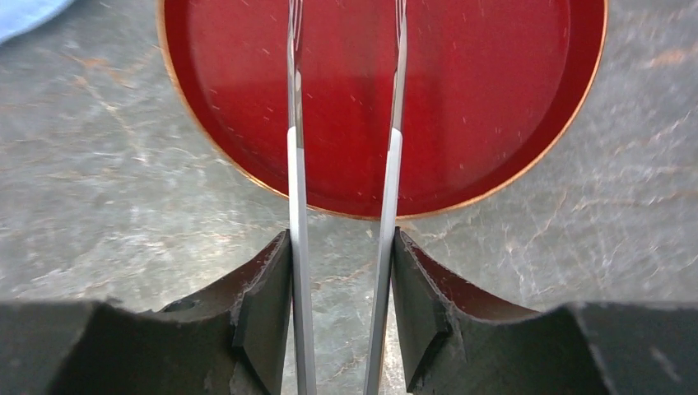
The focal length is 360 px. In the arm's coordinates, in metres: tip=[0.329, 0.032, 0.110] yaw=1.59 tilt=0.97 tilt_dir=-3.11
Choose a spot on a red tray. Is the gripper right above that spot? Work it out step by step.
Red tray: at (504, 53)
Spot straight below the gripper: (346, 234)
Offset right in the picture ~ 0.117 m
Offset up in the picture ~ 0.133 m
Picture right, in the arm's axes = (cos(yaw), sin(yaw)) = (cos(1.59), sin(1.59)) = (-0.019, 1.000)
Picture up, in the arm's axes = (-sin(yaw), cos(yaw)) = (-1.000, -0.019)
Move = offset right * picture right + offset up * picture up = 0.117 * (-0.019, 1.000) + 0.133 * (-1.000, -0.019) = (-0.135, 0.114) m
Goal = tip + move = (0.329, 0.032) + (-0.135, 0.114) = (0.194, 0.146) m
Length of the move = sqrt((-0.135)**2 + 0.114**2) = 0.177 m
Lined up (within 0.02 m)? 0.177 >= 0.02, so no
